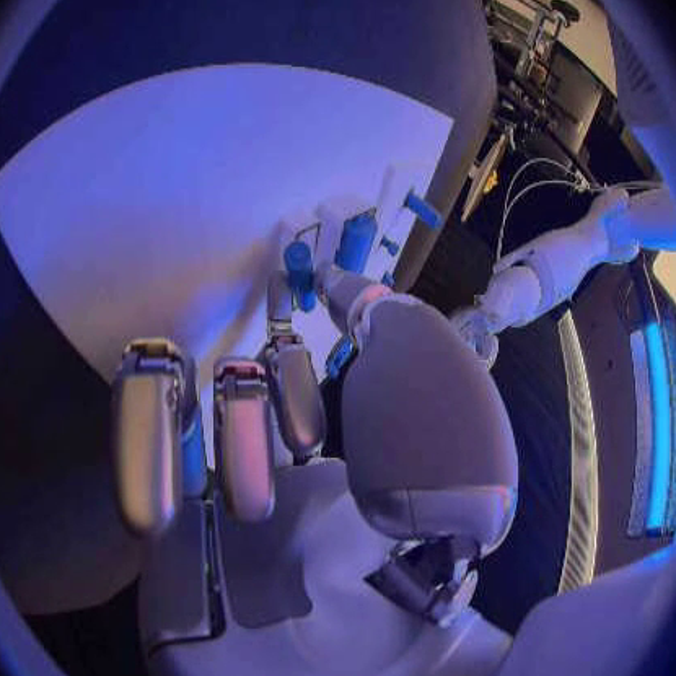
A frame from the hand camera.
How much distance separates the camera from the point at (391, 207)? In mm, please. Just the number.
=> 208
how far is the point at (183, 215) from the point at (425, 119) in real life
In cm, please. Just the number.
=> 22.6
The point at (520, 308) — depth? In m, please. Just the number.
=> 0.317
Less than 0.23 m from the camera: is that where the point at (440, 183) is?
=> no
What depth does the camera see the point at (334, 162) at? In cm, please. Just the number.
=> 11.9
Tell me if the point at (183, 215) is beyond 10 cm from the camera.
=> no
